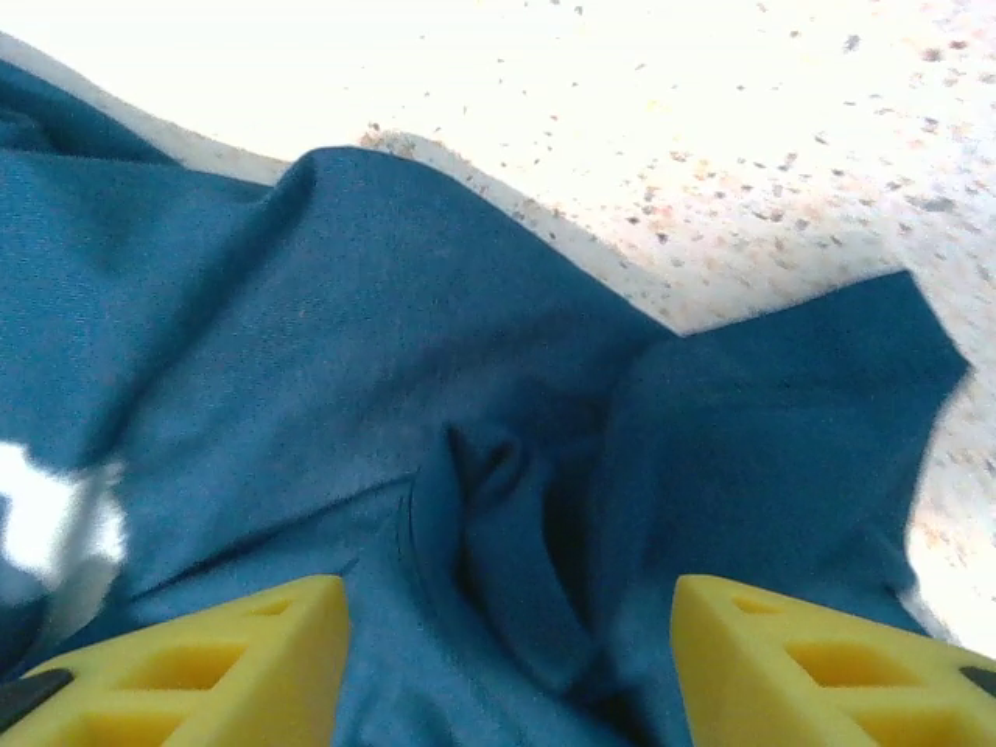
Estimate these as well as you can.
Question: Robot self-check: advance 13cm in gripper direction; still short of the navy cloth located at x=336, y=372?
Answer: nope

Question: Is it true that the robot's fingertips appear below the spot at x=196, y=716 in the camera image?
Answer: nope

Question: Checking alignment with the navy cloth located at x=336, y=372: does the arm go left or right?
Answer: left

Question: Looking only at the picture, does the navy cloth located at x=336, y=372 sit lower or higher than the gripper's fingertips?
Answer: higher

